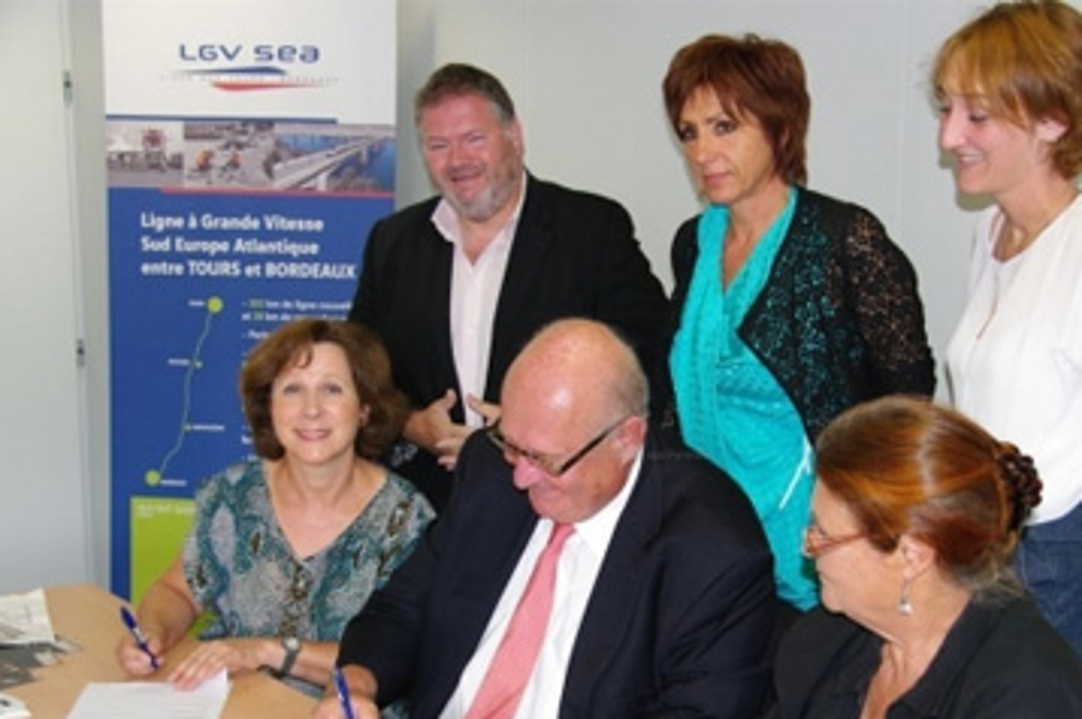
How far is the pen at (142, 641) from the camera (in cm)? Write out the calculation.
Opposite edges: (121, 605), (157, 669)
True size across the view ≈ 13.9 cm
Size in the image = sqrt((157 - 121)^2 + (669 - 605)^2) = 73 px
Focal length ≈ 1270 px
Depth = focal length * true size / size in the image = 1270 * 13.9 / 73 = 241.8 cm
